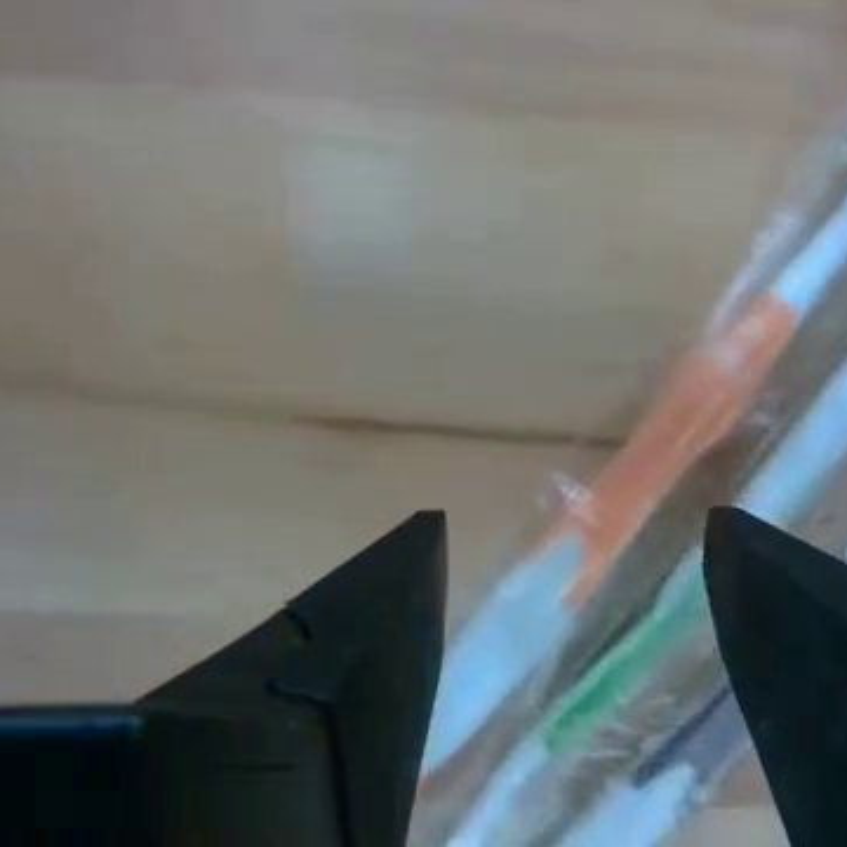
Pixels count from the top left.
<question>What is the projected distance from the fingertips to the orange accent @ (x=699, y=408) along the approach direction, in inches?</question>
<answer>1.2 in</answer>
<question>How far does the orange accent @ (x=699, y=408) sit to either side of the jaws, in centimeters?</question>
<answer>Right by 2.1 cm</answer>
